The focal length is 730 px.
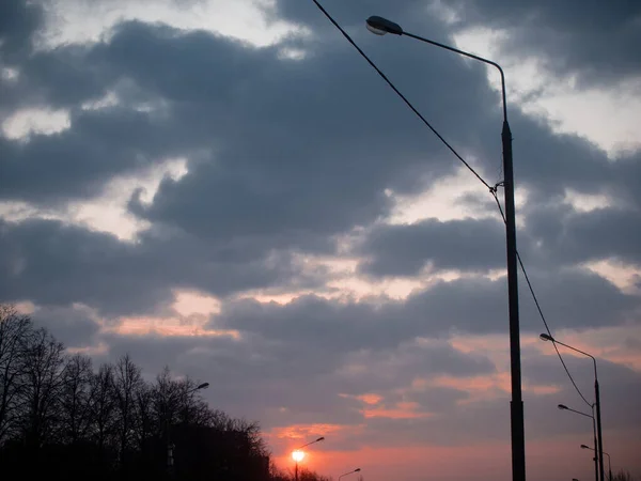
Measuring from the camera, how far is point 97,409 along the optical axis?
7419 centimetres

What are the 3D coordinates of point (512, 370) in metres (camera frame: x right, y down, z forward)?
(3.42, 2.31, 12.94)

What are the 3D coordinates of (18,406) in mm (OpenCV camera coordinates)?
(-22226, 12234, 53500)

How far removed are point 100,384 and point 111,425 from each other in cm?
459

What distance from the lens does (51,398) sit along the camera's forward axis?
59688 millimetres

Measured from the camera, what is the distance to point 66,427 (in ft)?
218

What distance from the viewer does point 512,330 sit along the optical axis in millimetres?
13078

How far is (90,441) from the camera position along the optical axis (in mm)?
71250

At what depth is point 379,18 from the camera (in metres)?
12.1

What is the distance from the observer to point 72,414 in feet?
222

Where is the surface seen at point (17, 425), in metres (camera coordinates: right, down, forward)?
(-22.17, 13.57, 53.19)

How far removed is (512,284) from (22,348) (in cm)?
4992

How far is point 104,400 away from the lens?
75.9 metres

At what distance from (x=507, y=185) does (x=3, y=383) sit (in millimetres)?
48188

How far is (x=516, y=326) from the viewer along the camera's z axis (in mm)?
13094
